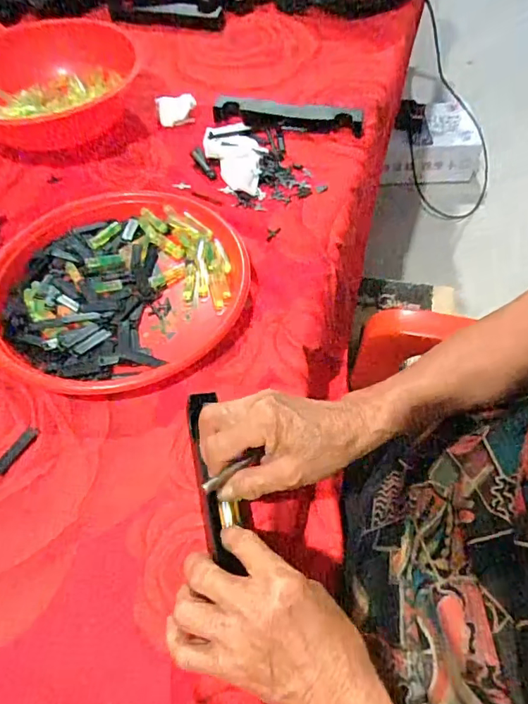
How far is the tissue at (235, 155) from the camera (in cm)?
59.7
